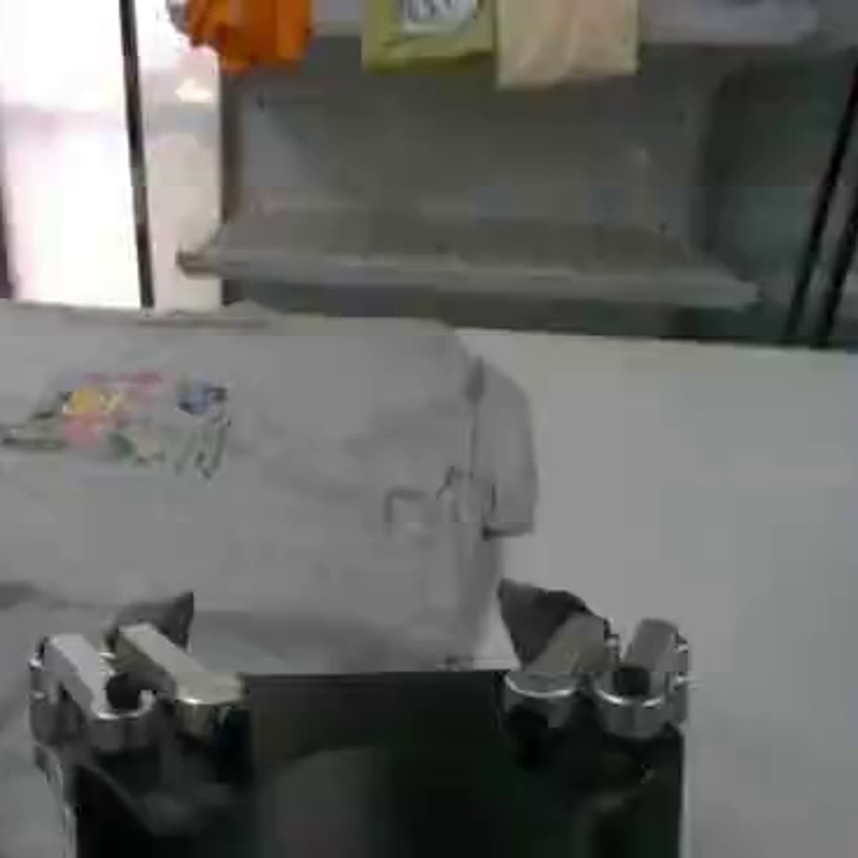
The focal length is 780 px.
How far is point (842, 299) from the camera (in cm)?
110.9
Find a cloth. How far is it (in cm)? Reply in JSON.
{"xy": [565, 40], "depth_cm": 105.9}
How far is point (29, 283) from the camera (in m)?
2.018
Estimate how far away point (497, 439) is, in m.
0.486
